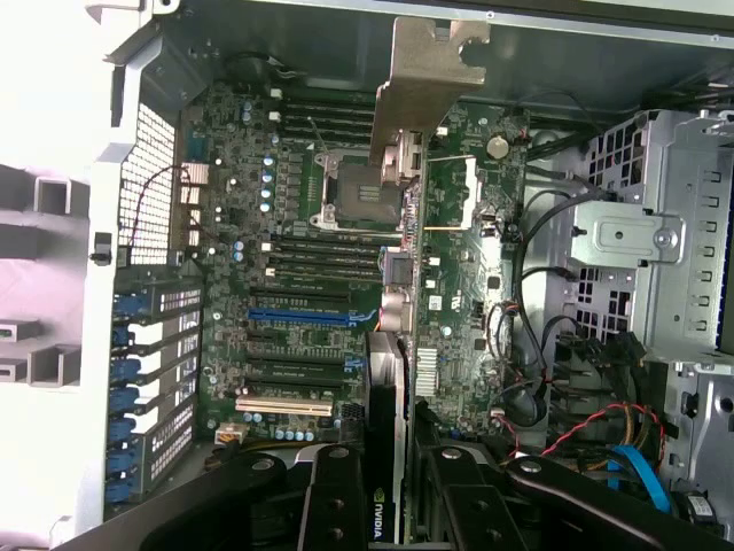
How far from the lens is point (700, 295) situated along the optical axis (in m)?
0.341

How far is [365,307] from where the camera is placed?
41.2cm

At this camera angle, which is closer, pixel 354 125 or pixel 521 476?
pixel 521 476

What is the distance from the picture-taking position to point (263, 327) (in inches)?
16.19

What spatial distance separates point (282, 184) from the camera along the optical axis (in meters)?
0.407

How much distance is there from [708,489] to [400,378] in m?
0.318

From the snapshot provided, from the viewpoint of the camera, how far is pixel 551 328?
40.1 centimetres

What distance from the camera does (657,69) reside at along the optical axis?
0.310 metres

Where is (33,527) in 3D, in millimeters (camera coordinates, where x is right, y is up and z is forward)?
(-318, -236, 428)

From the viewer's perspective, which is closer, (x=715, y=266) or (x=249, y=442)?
(x=715, y=266)

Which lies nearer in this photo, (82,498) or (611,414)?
(82,498)

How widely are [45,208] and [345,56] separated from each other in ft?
0.927

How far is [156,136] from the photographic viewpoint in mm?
330

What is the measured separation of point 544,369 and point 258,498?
346mm

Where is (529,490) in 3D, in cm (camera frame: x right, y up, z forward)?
(3.4, -4.4, 9.4)

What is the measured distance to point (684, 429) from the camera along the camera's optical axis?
13.06 inches

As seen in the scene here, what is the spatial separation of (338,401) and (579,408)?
203 mm

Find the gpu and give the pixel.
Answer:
(427,93)

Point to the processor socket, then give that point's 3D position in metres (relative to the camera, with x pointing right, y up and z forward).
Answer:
(350,189), at (-0.014, 0.082, 0.407)
